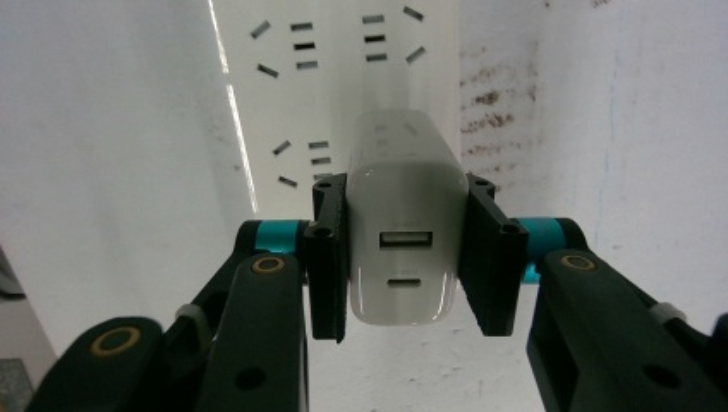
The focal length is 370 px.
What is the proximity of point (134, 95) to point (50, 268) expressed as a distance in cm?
10.2

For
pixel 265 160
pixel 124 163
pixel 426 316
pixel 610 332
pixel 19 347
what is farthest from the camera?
pixel 19 347

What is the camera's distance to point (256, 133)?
5.55 inches

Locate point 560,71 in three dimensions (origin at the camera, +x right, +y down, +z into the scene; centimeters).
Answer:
(8.9, -6.1, 16.8)

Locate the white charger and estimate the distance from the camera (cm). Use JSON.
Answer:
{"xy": [407, 232], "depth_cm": 9.8}

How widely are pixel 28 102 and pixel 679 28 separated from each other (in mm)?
282

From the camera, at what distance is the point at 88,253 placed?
0.600ft

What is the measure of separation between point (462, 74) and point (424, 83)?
37 mm

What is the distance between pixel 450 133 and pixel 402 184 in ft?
0.207

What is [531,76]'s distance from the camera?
0.168 meters

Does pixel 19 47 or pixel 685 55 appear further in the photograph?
pixel 685 55

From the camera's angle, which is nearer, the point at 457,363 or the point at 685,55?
the point at 685,55

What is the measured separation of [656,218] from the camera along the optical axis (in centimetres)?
19.8

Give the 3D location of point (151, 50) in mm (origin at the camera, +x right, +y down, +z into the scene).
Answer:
(-87, -63, 152)

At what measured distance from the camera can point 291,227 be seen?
9.2 centimetres

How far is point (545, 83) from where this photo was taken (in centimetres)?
16.9

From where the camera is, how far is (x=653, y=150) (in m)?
0.184

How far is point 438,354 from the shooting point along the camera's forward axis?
21.9cm
